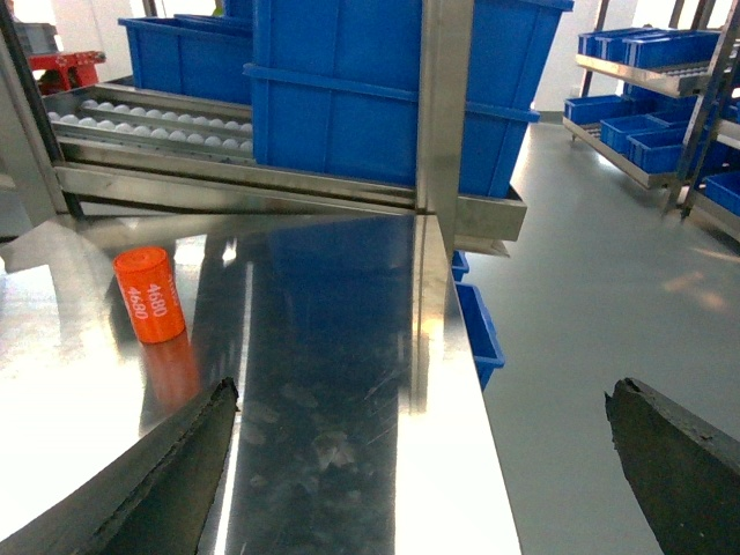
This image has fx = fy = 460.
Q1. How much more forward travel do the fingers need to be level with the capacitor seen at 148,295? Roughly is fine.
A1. 28 cm

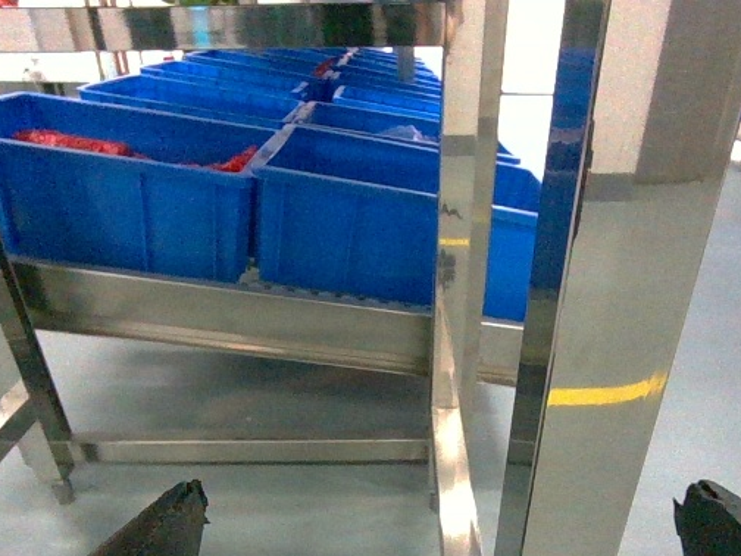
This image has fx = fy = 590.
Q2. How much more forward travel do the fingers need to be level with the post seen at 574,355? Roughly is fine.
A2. 8 cm

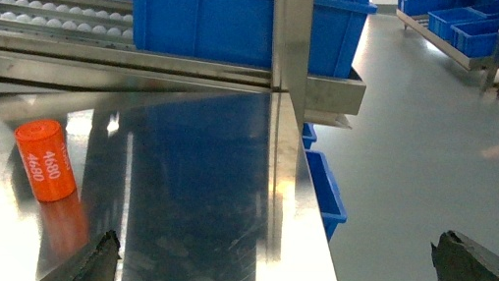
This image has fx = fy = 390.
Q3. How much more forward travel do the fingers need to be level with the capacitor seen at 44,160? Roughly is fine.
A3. 28 cm

